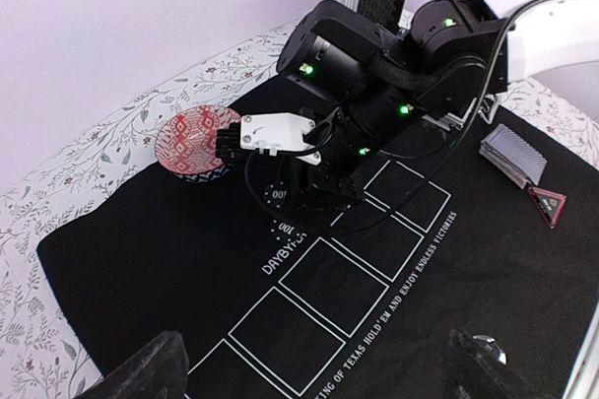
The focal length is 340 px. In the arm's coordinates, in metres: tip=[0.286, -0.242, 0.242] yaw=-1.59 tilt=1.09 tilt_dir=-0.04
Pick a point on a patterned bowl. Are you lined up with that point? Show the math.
Patterned bowl: pixel (187, 138)
Where the gripper would land if lowered vertically: (306, 385)
Offset right in the picture ≈ -0.166 m
Offset up in the picture ≈ 0.295 m
Picture right, in the arm's axes = (cos(yaw), sin(yaw)) = (cos(-1.59), sin(-1.59)) = (-0.019, -1.000)
Picture up, in the arm's axes = (-sin(yaw), cos(yaw)) = (1.000, -0.019)
Move = offset right × picture right + offset up × picture up = -0.166 × (-0.019, -1.000) + 0.295 × (1.000, -0.019) = (0.298, 0.160) m
New position = tip + move = (0.286, -0.242) + (0.298, 0.160) = (0.584, -0.082) m
Distance to move = √(0.298² + 0.160²) = 0.338 m
Lined up (within 0.02 m)? 0.338 ≥ 0.02, so no
